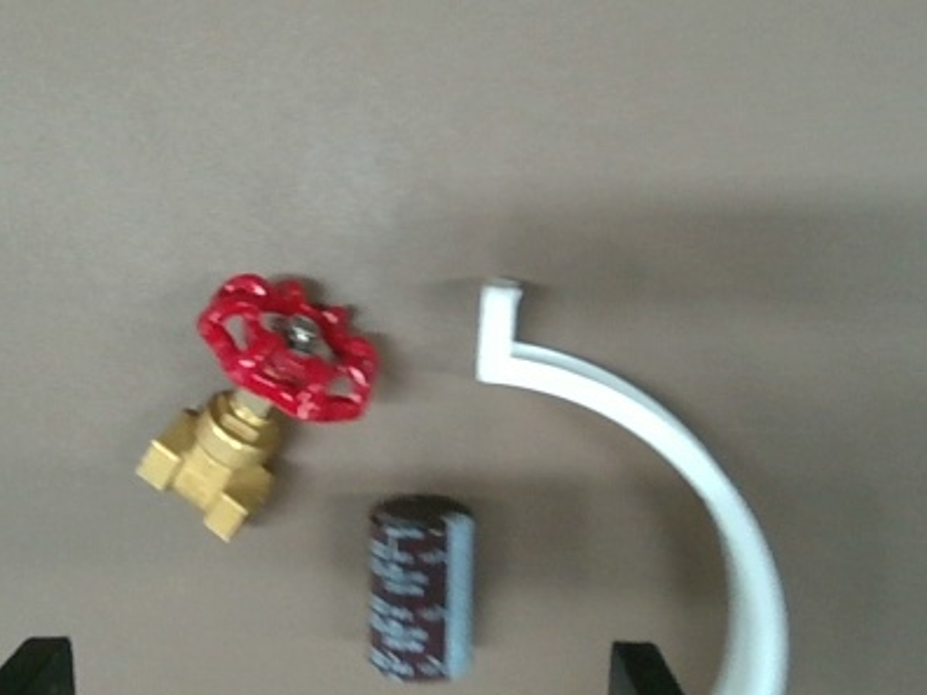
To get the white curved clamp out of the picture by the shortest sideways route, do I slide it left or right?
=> right
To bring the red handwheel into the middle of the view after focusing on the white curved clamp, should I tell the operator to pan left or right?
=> left
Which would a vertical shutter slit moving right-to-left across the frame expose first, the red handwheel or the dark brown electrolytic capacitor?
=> the dark brown electrolytic capacitor
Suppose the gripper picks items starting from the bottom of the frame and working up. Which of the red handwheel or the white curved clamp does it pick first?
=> the white curved clamp
